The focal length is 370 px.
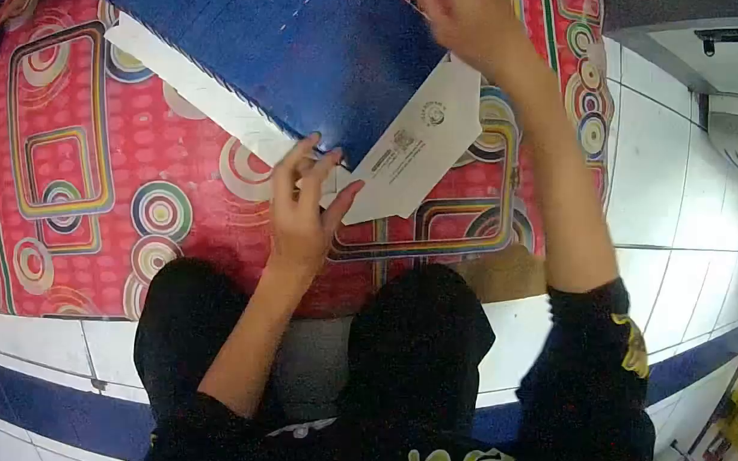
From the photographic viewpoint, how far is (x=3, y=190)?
1.186 feet

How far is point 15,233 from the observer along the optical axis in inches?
14.92

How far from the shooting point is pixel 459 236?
523 millimetres

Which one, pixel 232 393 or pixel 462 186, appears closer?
pixel 232 393

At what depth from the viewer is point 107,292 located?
17.19 inches

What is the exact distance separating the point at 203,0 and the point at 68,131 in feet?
0.940

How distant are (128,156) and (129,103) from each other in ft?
0.234

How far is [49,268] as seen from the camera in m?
0.405

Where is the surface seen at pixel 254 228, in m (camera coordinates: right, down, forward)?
(-0.146, -0.003, 0.460)

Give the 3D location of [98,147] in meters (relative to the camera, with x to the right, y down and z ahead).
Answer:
(-0.356, -0.112, 0.388)

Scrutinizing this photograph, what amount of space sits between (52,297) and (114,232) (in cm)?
17.0

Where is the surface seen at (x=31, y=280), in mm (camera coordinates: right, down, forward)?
(-522, 81, 397)

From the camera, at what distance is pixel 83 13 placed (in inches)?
12.92

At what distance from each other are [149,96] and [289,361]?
40.2 centimetres

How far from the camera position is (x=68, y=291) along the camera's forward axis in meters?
0.418

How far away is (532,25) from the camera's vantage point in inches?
18.17

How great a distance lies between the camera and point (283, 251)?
1.093 ft

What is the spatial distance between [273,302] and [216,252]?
0.542ft

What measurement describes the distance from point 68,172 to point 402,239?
484 mm
